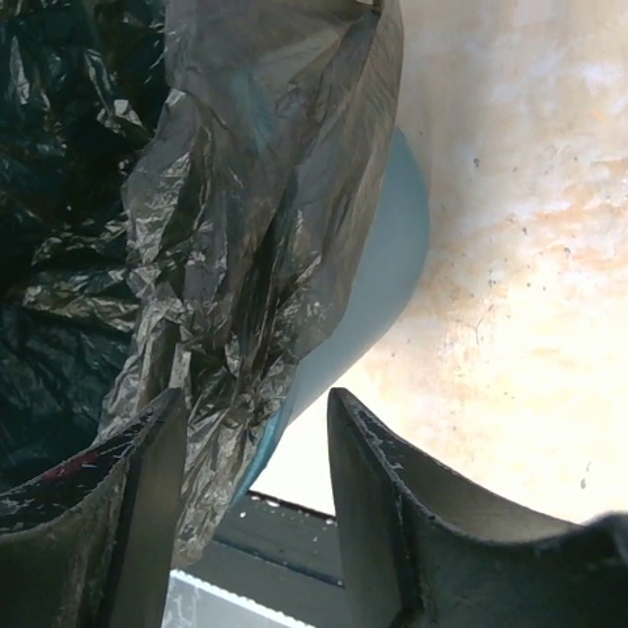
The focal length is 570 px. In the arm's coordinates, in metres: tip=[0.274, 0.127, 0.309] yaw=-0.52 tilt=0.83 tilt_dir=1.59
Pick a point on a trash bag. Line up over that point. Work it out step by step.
Trash bag: pixel (102, 202)
Where the gripper would land: (294, 375)
Error right in the picture ≈ -0.157 m
Error up in the picture ≈ 0.052 m
Picture right, in the arm's axes = (cos(yaw), sin(yaw)) = (cos(-0.52), sin(-0.52)) = (0.868, -0.497)
Picture up, in the arm's axes = (-sin(yaw), cos(yaw)) = (0.497, 0.868)
Move = error right × picture right + error up × picture up = -0.157 × (0.868, -0.497) + 0.052 × (0.497, 0.868) = (-0.110, 0.123) m
New position = tip + move = (0.274, 0.127) + (-0.110, 0.123) = (0.164, 0.250) m
Distance to move = √((-0.110)² + 0.123²) = 0.165 m
Lined up before the move (within 0.02 m)? 0.165 ≥ 0.02, so no
